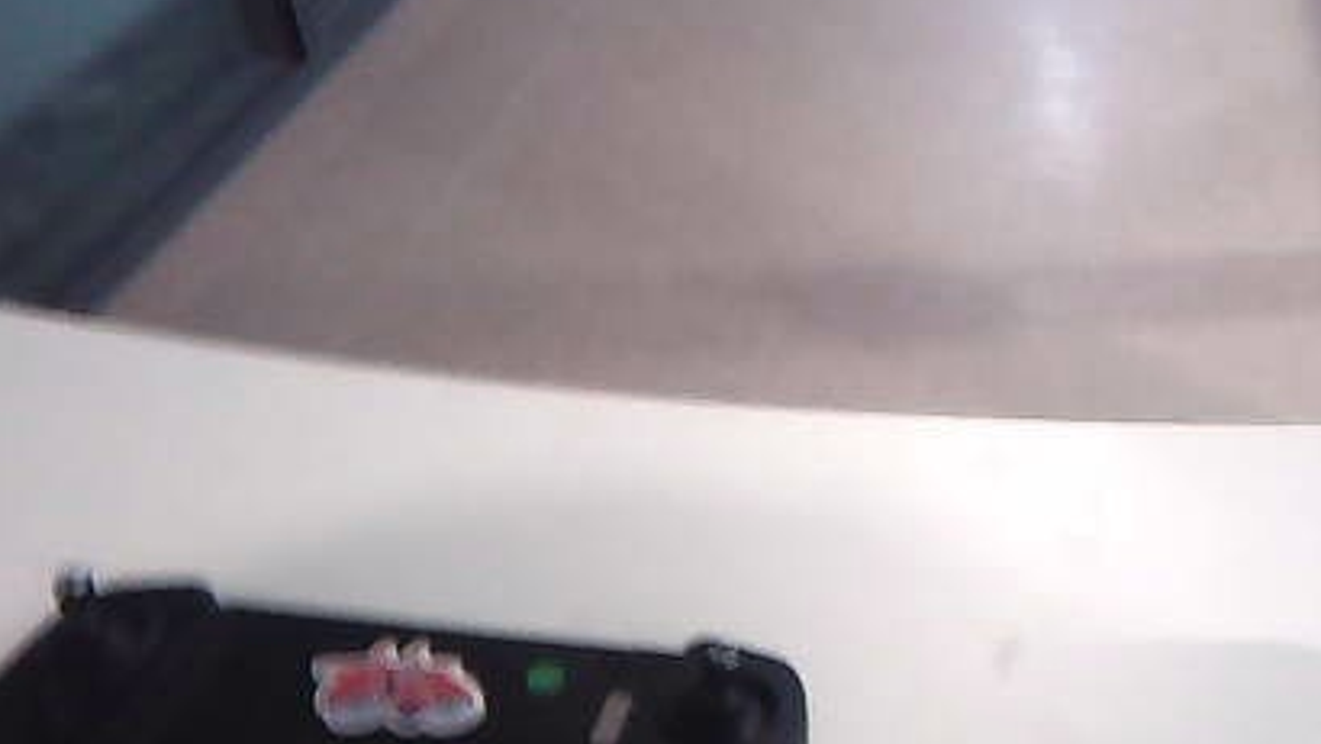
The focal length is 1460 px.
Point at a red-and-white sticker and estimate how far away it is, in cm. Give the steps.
Pixel: (394, 687)
Edges: (317, 687), (481, 687)
Size in pixels = 481 - 317 = 164 px
Actual size ≈ 4.3 cm
Depth = focal length · actual size / size in pixels = 1460 · 4.3 / 164 = 38.3 cm
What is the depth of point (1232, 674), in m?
0.425
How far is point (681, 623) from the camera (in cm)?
44.6
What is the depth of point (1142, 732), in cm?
41.1
